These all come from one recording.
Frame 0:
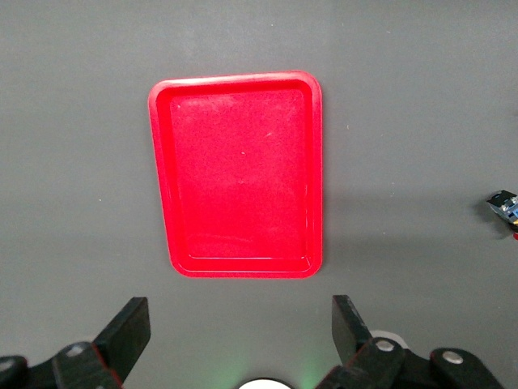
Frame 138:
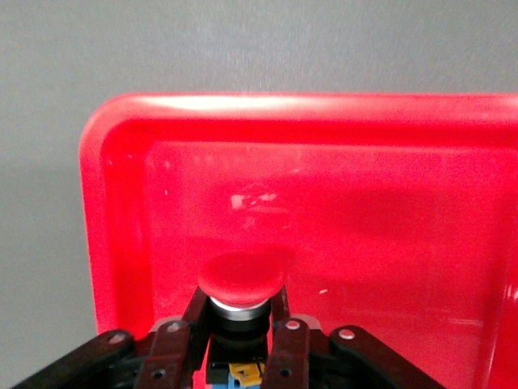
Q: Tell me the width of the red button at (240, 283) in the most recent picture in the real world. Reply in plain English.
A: The red button at (240, 283) in the most recent picture measures 36 millimeters across.
